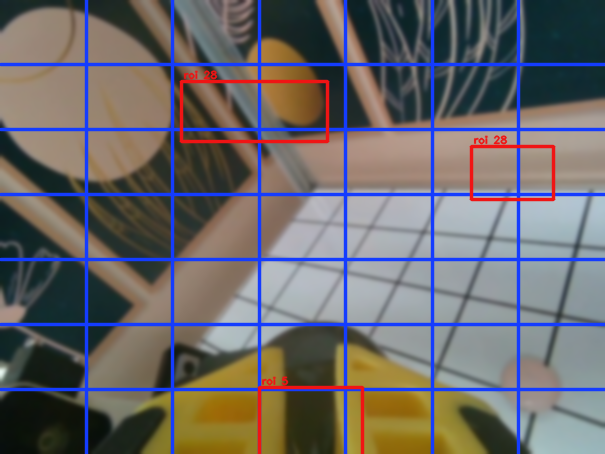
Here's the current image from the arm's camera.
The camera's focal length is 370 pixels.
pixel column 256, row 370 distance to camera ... 8.0 centimeters
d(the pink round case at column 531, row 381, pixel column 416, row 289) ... 18.5 centimeters
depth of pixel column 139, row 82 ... 62.5 centimeters
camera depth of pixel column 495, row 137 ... 55.0 centimeters
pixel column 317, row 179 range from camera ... 88.4 centimeters
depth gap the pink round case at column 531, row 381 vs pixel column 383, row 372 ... 27.9 centimeters
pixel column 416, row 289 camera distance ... 51.8 centimeters
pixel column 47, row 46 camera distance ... 53.4 centimeters
